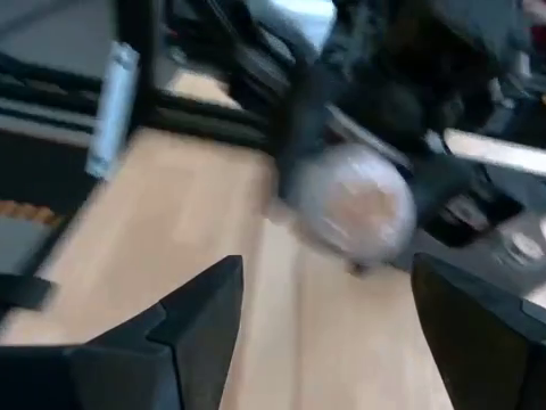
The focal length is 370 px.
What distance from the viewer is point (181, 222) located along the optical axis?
1.295 ft

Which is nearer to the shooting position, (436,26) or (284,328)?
(436,26)

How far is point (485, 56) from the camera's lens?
6.70 inches

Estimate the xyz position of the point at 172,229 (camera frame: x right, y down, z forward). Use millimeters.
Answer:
(-104, 25, 386)

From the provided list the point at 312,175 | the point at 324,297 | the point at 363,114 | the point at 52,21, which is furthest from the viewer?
the point at 52,21

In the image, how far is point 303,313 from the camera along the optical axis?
34.0 centimetres

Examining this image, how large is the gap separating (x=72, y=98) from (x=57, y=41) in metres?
2.413

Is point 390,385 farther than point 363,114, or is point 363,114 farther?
point 390,385

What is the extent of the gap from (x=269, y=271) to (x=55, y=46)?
266.7 cm

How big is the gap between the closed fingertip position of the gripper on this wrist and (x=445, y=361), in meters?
0.040

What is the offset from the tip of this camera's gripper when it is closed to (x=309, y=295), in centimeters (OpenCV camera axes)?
(2.1, 6.9, 24.7)

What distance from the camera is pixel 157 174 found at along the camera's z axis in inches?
17.45

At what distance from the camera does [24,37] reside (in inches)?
94.04

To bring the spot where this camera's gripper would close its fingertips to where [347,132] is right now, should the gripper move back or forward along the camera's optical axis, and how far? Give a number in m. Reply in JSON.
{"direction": "forward", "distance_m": 0.093}

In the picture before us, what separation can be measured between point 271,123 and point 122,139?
29.3cm

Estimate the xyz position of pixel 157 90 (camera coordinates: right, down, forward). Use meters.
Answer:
(-0.160, -0.159, 0.516)

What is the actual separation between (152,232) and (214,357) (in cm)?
32.1

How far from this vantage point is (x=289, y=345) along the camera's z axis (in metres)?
0.316

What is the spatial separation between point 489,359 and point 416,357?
29.6 cm

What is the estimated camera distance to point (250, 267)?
1.211ft

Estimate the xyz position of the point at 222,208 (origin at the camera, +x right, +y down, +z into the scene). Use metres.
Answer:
(-0.057, 0.004, 0.421)

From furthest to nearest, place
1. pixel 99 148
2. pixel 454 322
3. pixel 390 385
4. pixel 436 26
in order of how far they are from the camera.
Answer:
1. pixel 99 148
2. pixel 390 385
3. pixel 436 26
4. pixel 454 322

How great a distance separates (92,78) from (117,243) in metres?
0.296

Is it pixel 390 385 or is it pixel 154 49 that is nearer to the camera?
pixel 390 385

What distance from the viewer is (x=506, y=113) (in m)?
1.894

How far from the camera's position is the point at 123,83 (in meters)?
0.433

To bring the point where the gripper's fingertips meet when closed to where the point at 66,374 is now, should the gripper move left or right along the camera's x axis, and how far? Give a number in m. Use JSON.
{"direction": "left", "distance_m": 0.035}
